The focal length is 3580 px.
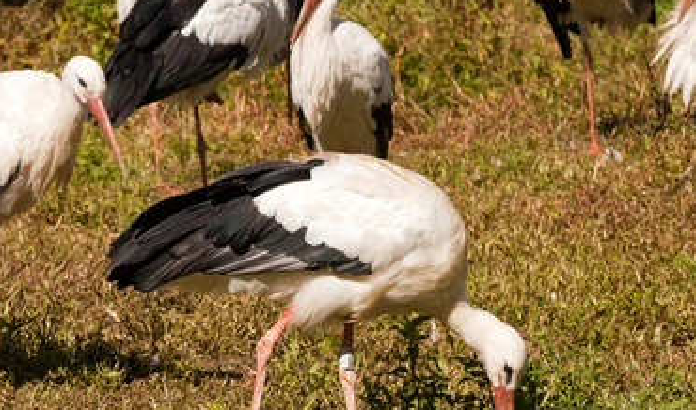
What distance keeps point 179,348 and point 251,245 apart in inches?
111

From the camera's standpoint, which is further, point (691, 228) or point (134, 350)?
point (691, 228)

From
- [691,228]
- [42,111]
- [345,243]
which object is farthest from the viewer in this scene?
[691,228]

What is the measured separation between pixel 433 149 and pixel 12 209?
614cm

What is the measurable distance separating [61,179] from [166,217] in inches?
93.9

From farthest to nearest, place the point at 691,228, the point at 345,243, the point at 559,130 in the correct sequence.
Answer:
the point at 559,130, the point at 691,228, the point at 345,243

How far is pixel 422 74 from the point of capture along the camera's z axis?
65.9 ft

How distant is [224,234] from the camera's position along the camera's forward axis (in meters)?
10.4

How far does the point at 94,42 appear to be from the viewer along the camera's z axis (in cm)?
2094

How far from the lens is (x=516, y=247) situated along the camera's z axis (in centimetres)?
1511

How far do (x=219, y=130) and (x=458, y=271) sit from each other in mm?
9230

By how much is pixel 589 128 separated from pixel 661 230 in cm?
334

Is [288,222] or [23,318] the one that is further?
[23,318]

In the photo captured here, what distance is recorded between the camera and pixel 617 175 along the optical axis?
55.5 feet

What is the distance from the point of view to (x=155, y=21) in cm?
1701

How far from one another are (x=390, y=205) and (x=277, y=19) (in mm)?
7446

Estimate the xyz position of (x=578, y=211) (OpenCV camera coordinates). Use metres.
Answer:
(1.03, 0.03, 16.05)

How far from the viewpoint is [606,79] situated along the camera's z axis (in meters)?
20.7

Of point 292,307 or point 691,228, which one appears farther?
point 691,228

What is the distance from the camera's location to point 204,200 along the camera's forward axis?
10.6 meters

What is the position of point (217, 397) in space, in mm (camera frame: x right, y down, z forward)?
(-441, 651, 12088)

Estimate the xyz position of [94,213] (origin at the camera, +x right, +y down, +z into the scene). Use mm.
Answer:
(-1162, 39, 16455)

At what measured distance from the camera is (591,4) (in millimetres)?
19649
